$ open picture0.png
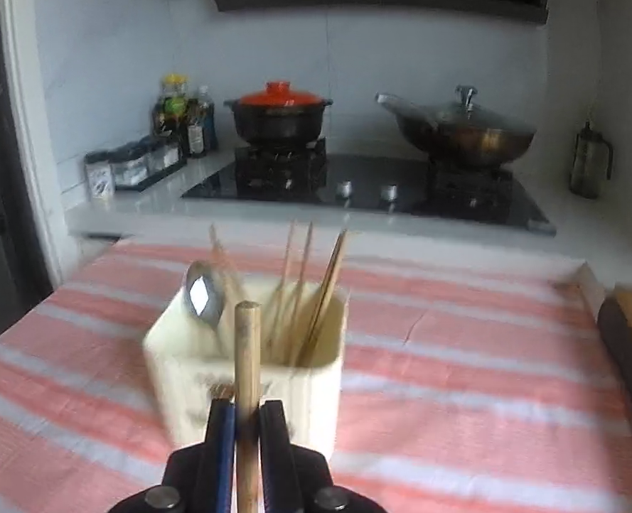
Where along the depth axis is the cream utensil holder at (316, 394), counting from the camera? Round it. 32 cm.
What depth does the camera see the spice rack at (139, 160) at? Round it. 94 cm.
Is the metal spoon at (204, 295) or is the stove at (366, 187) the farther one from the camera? The stove.
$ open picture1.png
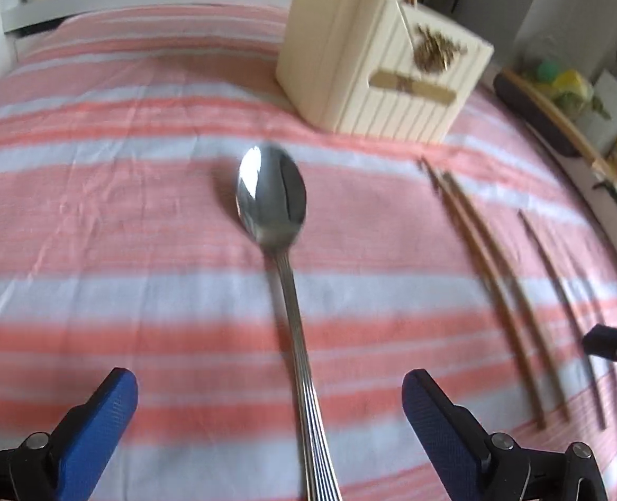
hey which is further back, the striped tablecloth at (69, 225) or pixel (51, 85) Pixel (51, 85).
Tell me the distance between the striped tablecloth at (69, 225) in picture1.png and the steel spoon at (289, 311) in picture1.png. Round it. 13 cm.
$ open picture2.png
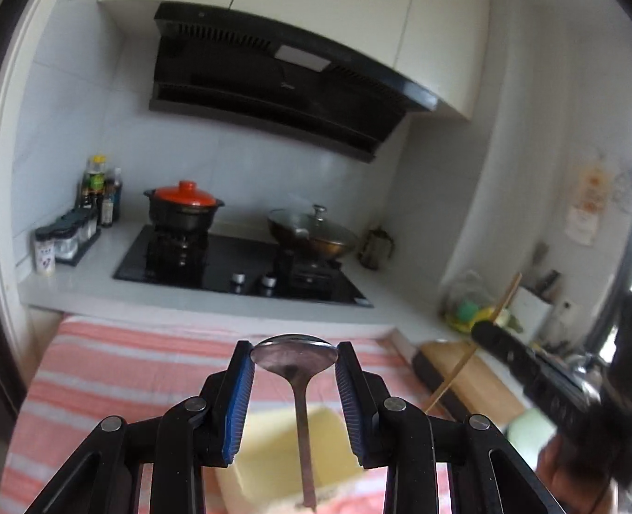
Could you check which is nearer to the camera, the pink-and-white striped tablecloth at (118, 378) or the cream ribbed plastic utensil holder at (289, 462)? The cream ribbed plastic utensil holder.
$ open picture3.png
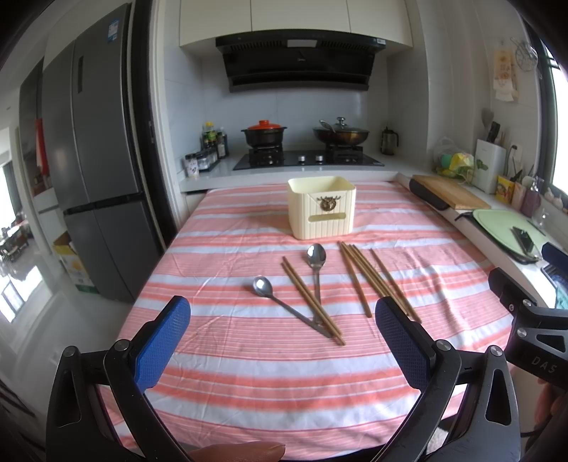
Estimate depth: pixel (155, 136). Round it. 72 cm.
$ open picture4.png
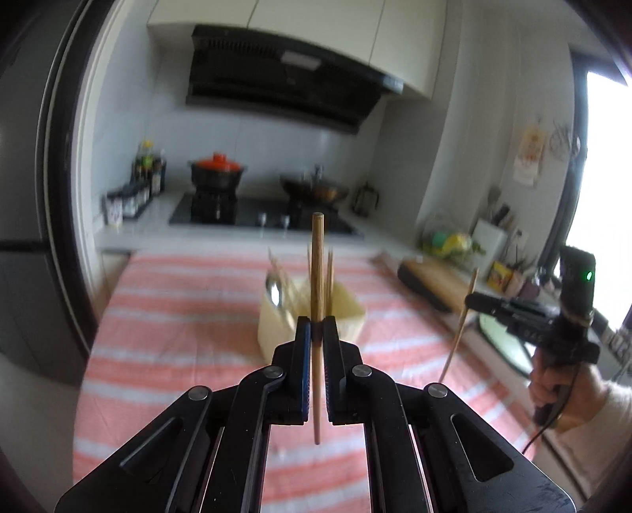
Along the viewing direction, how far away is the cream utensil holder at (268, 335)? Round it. 39 cm.
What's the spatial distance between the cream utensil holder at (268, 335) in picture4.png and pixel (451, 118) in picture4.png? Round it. 112 cm.
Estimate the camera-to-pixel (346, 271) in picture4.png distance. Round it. 80 cm.
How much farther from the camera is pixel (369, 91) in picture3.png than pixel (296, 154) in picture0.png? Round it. 19 cm.
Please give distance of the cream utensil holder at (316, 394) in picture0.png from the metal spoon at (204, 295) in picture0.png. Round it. 16 cm.
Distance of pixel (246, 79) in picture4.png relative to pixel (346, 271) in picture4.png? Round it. 89 cm.
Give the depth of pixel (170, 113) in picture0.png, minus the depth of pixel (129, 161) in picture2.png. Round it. 26 cm.
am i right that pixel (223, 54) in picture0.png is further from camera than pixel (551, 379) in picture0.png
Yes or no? Yes.
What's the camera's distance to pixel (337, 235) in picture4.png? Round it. 94 cm.
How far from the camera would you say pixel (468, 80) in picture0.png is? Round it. 108 cm.
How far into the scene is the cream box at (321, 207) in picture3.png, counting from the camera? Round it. 51 cm.
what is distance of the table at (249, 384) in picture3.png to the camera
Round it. 24 cm.
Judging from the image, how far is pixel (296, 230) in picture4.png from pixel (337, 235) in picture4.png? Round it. 17 cm.
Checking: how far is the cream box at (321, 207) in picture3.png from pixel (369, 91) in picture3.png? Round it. 123 cm.
